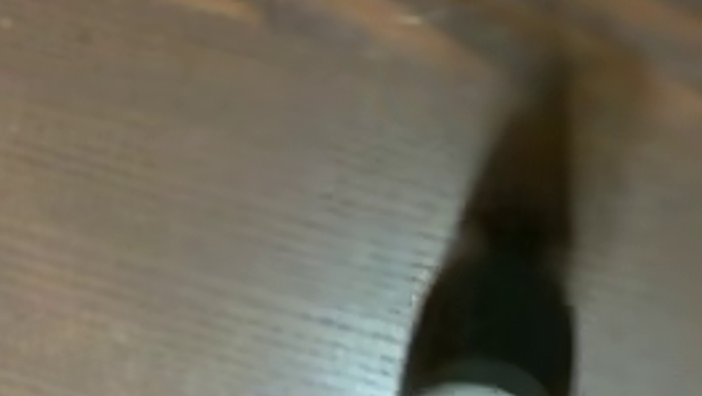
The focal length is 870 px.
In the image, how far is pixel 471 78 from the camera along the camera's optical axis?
213 millimetres

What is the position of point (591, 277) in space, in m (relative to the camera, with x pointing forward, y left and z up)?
(0.215, -0.062, -0.020)

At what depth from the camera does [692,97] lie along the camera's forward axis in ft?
0.662

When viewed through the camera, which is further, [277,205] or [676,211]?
[277,205]

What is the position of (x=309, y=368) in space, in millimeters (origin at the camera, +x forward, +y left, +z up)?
(236, 10, -46)

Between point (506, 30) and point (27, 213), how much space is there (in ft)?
0.439

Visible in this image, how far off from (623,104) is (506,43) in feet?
0.105

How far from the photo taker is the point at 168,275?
23.9 cm

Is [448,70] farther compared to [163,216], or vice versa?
[163,216]

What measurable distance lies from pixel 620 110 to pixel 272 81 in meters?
0.086

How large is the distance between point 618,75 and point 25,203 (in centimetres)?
15.7

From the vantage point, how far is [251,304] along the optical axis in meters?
0.236

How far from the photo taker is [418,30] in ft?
0.700

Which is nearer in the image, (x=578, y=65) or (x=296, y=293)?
(x=578, y=65)

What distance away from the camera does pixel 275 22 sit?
0.221 meters

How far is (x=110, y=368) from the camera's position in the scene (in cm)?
24.8

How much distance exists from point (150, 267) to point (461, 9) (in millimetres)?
106

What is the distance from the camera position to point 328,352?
0.234 m

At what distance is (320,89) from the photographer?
0.726 feet

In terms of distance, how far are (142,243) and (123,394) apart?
44mm

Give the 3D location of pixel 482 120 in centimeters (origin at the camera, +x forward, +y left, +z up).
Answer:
(21.4, -3.3, 1.9)
